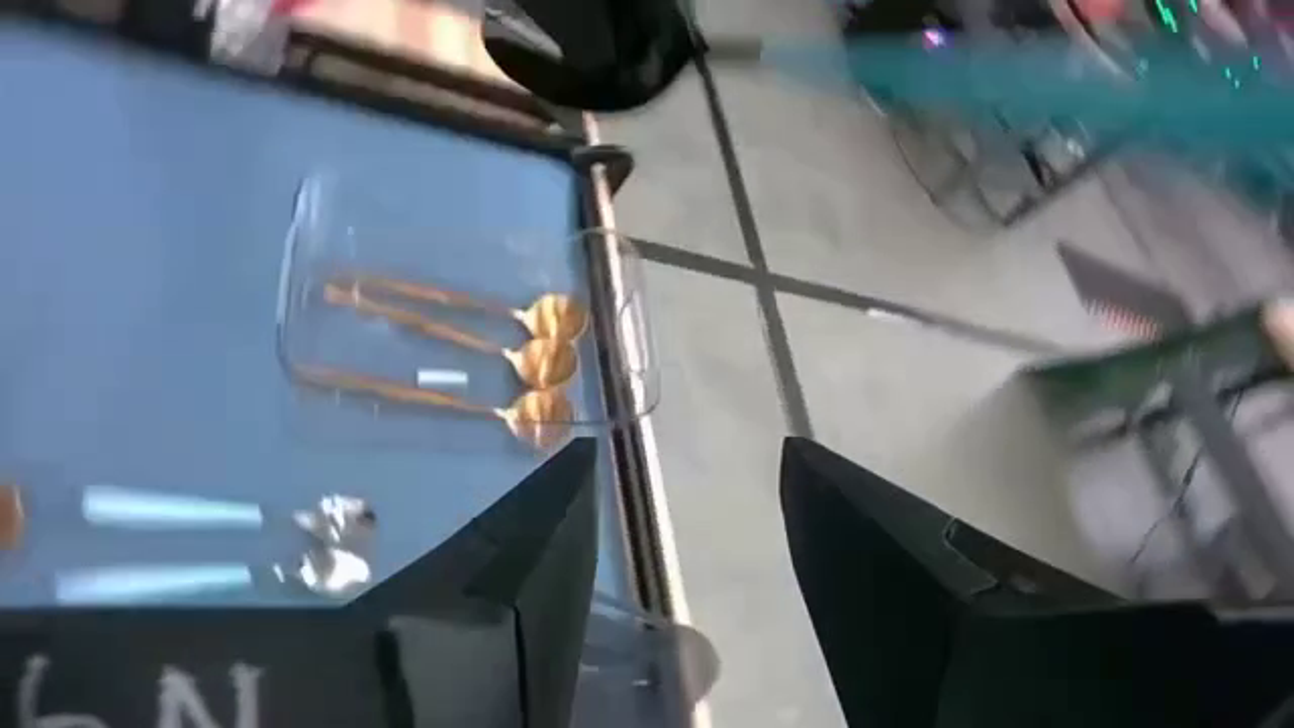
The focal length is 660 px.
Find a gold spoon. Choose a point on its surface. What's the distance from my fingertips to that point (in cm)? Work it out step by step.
Where the fingertips would meet: pixel (706, 471), depth ≈ 10.9 cm
Gold spoon: pixel (546, 360), depth ≈ 55.2 cm
Forward = object depth - fingertip depth = 55.2 - 10.9 = 44.3 cm
Right of the fingertips ≈ -9.0 cm
Down from the fingertips ≈ -1.7 cm
Total distance = √(forward² + right² + down²) = √(44.3² + (-9.0)² + (-1.7)²) = 45.2 cm
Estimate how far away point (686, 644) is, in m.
0.457
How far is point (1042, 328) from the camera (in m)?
3.040
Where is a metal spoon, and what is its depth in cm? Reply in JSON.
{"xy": [555, 320], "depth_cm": 57.6}
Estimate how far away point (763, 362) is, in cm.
199.4
